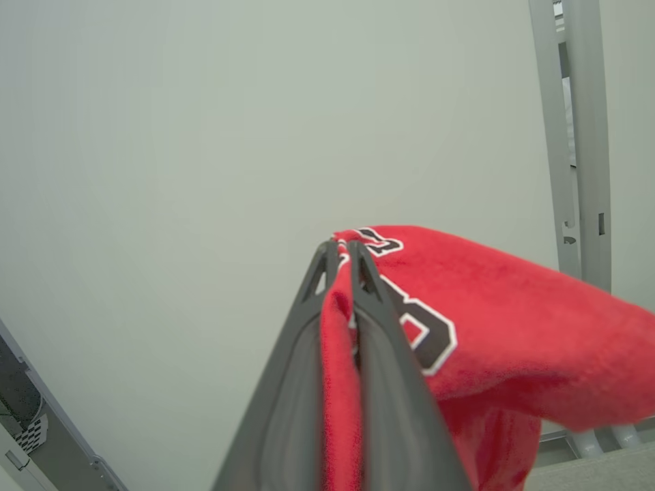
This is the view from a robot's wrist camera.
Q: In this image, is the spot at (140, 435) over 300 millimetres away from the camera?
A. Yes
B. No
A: A.
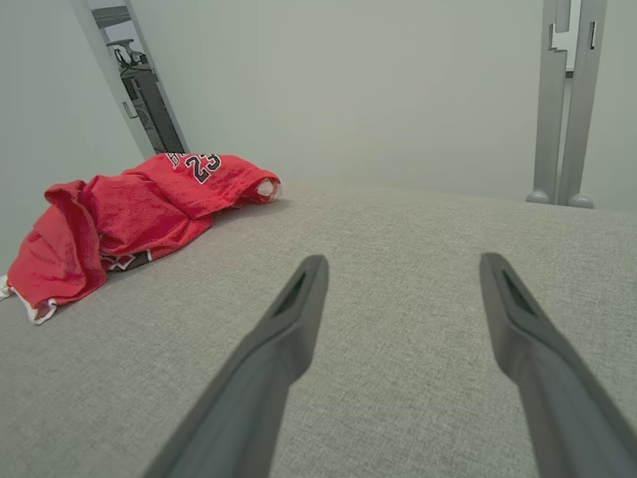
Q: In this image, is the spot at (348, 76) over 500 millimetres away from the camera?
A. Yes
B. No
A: A.
